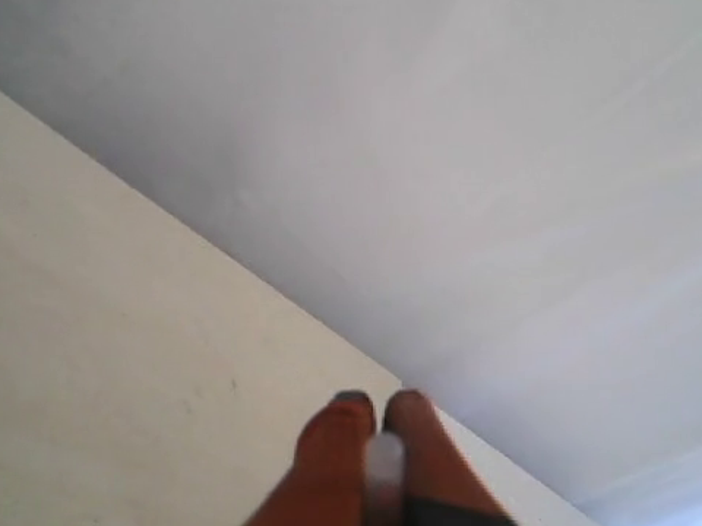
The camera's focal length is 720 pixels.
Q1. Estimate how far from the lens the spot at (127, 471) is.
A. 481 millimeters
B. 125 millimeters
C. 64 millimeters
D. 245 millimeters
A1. A. 481 millimeters

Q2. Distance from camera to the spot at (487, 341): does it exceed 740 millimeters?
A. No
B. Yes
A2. B. Yes

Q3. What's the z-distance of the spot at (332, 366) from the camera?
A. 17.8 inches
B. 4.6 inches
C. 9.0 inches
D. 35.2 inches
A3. D. 35.2 inches

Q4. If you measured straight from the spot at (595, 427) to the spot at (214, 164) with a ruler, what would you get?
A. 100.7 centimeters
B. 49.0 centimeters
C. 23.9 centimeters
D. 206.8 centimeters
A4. A. 100.7 centimeters

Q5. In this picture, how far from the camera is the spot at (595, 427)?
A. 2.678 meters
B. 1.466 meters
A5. B. 1.466 meters

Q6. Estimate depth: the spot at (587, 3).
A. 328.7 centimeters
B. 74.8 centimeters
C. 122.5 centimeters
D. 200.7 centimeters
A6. B. 74.8 centimeters

